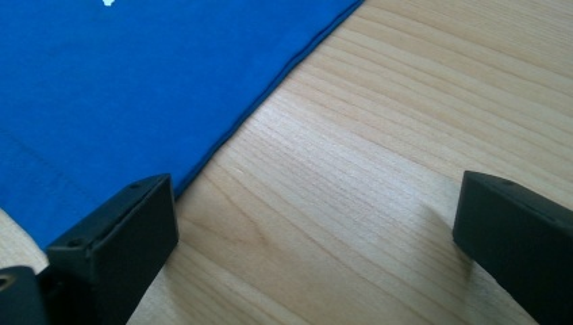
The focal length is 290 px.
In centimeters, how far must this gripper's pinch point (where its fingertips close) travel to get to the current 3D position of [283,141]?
1.8

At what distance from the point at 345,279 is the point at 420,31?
12.2 cm

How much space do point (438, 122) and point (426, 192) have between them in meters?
0.032

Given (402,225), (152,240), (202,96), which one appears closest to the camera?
(152,240)

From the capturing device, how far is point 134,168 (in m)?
0.110

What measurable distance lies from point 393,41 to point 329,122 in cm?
5.8

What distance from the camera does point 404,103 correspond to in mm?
123

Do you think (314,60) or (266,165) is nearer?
(266,165)

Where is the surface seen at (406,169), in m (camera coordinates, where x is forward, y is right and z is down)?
(0.109, 0.045, 0.003)

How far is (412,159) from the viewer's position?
111 millimetres

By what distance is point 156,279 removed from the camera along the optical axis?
93 millimetres

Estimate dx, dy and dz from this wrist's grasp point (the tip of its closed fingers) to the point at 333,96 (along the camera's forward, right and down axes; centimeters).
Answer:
(1.2, 1.1, -3.4)

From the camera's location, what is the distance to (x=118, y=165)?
0.110 meters

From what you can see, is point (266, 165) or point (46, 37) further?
point (46, 37)

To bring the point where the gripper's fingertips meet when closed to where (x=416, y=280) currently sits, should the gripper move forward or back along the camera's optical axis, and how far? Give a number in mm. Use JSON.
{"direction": "back", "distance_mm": 20}

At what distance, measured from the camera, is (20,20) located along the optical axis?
147mm

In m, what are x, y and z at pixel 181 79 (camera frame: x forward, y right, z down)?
(0.128, -0.046, -0.036)

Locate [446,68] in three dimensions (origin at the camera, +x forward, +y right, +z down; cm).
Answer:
(13.1, 7.2, -4.2)

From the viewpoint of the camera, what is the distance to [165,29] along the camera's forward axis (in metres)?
0.144

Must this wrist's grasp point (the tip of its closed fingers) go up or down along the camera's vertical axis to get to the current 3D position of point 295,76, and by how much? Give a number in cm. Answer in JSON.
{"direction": "up", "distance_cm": 4.4}

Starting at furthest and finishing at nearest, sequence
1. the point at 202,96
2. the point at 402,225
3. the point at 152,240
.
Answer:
the point at 202,96 → the point at 402,225 → the point at 152,240

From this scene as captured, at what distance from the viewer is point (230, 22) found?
145mm

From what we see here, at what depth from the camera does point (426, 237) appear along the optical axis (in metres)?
0.098

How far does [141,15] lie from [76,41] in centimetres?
3.3

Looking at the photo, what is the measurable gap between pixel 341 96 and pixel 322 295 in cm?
7.8

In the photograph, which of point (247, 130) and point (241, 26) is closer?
point (247, 130)

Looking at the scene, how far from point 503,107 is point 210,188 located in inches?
4.85
